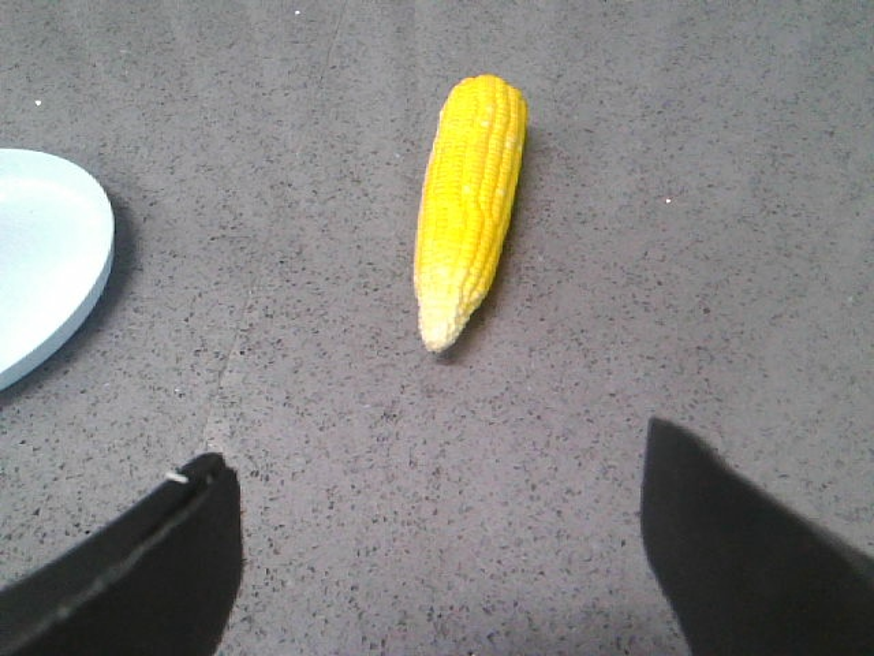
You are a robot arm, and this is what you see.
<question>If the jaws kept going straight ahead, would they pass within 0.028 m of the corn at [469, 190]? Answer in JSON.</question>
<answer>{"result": true}</answer>
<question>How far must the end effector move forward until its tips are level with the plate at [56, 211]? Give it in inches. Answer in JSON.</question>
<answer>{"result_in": 12}</answer>
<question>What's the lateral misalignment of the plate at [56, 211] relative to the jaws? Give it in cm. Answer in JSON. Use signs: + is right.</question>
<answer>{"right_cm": -22}</answer>
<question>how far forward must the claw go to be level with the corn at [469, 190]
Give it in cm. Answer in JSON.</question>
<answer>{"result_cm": 24}</answer>
